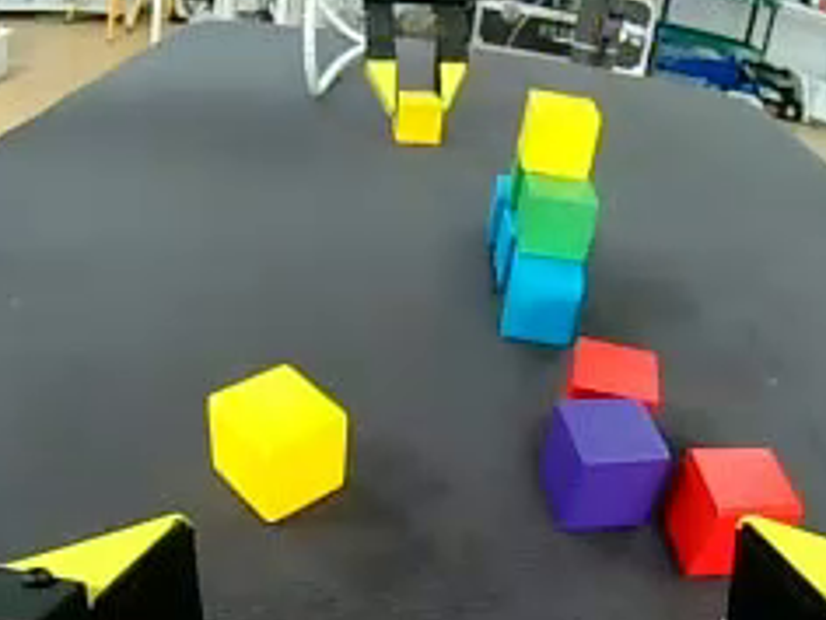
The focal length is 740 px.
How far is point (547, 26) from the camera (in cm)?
383.4
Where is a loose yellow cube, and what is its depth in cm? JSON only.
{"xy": [278, 439], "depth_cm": 19.5}
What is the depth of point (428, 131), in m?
0.52
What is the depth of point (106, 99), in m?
0.51
